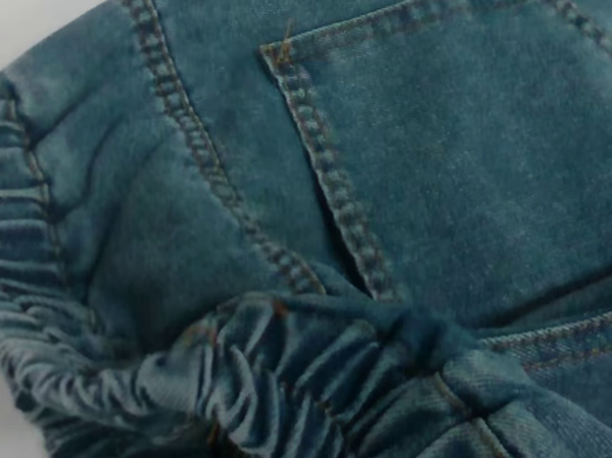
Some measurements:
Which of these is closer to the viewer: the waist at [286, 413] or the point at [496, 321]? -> The waist at [286, 413]
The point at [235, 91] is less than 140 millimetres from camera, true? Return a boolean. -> False
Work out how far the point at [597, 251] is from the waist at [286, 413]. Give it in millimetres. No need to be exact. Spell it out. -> One hundred twenty millimetres
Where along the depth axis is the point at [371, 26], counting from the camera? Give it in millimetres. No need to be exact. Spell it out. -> Two hundred ninety-five millimetres
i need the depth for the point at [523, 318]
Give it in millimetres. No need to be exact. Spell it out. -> Two hundred sixty-one millimetres
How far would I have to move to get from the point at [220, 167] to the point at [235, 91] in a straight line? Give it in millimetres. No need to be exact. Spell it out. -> Thirty-two millimetres
